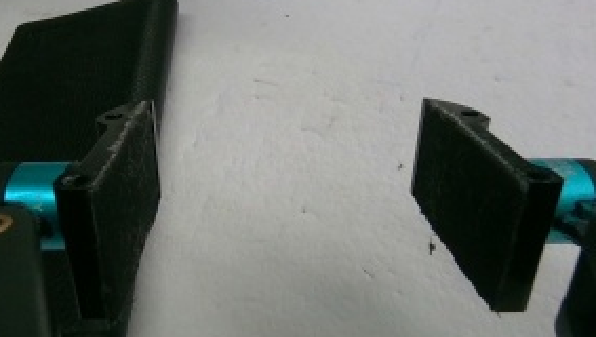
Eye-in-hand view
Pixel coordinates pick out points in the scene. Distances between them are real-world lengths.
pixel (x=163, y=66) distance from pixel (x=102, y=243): 14.9 centimeters.
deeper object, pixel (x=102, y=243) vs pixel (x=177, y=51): Pixel (x=177, y=51).
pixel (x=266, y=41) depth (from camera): 22.7 centimeters.
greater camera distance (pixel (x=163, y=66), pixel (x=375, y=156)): Pixel (x=163, y=66).
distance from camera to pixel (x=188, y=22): 24.9 centimeters.
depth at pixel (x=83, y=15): 23.3 centimeters.
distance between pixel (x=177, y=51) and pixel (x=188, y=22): 2.6 centimeters.
